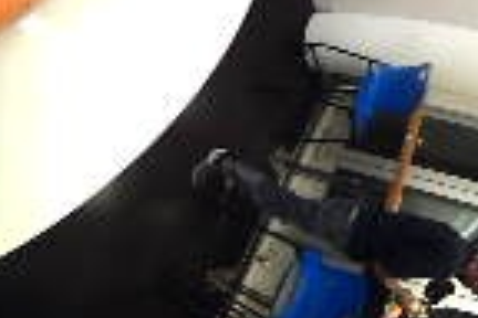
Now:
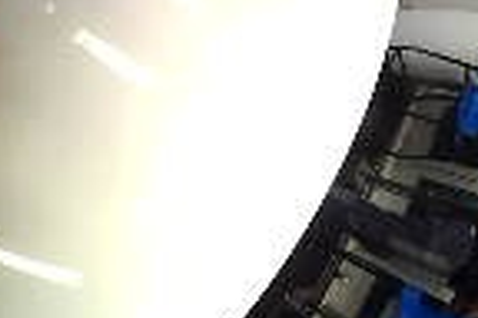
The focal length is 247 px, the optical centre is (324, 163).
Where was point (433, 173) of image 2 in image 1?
[350, 163]
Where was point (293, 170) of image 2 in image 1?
[161, 80]
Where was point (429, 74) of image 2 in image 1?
[341, 69]
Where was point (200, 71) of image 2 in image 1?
[120, 23]
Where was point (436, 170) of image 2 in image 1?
[353, 160]
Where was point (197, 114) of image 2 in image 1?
[116, 40]
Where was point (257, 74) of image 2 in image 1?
[145, 28]
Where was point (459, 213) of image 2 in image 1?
[369, 197]
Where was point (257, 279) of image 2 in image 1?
[135, 141]
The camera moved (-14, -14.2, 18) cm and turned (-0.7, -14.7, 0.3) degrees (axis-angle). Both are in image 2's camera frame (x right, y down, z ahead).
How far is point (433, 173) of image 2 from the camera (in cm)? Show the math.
In image 1: (350, 163)
Lens distortion: too large to triangulate
Estimated depth ~ 227.6 cm
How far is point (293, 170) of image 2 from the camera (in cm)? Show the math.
In image 1: (161, 80)
Lens distortion: too large to triangulate
Estimated depth ~ 21.3 cm
